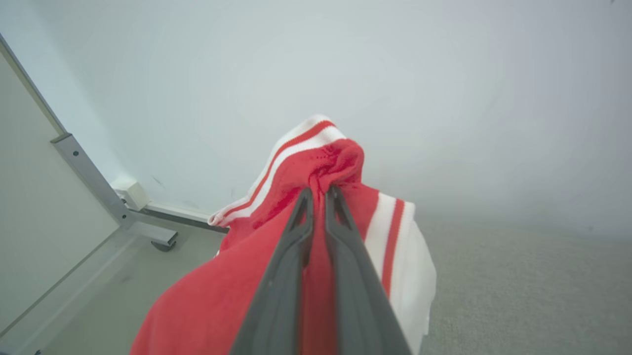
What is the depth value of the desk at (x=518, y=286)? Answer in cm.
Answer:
around 23.2 cm
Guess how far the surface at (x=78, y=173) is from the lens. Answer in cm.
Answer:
around 58.7 cm
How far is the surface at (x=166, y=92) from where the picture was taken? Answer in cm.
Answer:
around 46.2 cm
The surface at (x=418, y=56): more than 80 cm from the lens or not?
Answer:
no
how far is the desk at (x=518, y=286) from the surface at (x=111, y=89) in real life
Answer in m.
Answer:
around 0.764 m
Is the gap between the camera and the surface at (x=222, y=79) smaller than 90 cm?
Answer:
yes
